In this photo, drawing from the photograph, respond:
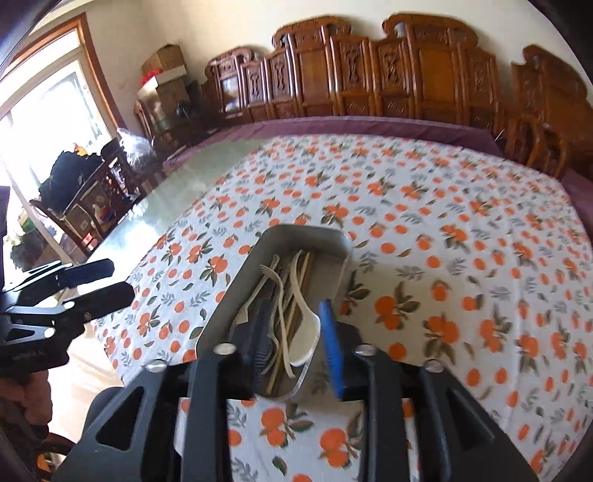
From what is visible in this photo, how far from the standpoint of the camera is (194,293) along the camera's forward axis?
0.343 m

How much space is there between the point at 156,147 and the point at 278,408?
6.139ft

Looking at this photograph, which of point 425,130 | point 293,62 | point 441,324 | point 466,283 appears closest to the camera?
point 441,324

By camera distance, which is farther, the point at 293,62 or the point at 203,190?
the point at 293,62

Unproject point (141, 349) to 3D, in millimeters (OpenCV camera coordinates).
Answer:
(-253, 163, 286)

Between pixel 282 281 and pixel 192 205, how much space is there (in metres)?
0.378

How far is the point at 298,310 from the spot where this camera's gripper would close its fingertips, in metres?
0.152

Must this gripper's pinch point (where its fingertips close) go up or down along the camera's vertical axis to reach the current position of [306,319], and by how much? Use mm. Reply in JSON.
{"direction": "down", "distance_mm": 44}

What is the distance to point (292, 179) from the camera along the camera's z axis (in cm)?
50.4

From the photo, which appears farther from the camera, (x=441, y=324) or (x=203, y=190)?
(x=203, y=190)

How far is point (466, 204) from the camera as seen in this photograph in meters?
0.328

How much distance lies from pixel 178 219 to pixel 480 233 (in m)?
0.647

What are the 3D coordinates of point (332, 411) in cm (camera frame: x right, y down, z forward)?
(3.8, 16.5, 18.9)

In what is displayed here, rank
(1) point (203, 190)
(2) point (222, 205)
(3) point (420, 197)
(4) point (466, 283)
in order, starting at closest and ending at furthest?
(4) point (466, 283), (3) point (420, 197), (2) point (222, 205), (1) point (203, 190)

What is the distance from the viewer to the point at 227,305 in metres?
0.259

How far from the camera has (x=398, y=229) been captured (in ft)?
1.085

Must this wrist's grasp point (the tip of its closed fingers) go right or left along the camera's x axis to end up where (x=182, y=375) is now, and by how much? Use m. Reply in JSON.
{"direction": "left", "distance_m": 0.041}

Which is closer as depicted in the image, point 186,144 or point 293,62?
point 293,62

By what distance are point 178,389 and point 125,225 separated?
79.6cm

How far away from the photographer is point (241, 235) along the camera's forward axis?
1.353ft

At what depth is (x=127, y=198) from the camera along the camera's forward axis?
1.100 metres

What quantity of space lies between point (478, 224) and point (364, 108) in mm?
1076

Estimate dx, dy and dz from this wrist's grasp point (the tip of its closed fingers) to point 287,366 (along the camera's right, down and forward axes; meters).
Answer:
(-0.010, 0.086, 0.091)

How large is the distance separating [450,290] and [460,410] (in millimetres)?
248

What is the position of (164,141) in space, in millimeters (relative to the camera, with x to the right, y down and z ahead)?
(-1030, -850, 1431)

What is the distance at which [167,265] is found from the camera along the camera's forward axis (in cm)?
41.1

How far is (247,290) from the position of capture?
11.55 inches
